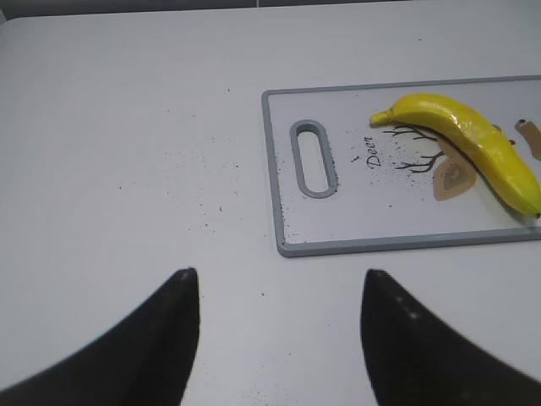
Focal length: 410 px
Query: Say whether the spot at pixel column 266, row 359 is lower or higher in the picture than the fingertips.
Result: Lower
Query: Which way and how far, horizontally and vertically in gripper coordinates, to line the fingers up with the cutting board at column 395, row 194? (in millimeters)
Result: Right 117 mm and down 76 mm
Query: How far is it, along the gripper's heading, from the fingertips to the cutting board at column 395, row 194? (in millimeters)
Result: 286 mm
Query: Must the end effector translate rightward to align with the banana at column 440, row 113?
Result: Yes
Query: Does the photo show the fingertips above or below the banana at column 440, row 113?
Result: Below
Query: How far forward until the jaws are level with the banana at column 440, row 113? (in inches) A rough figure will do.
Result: 14 in
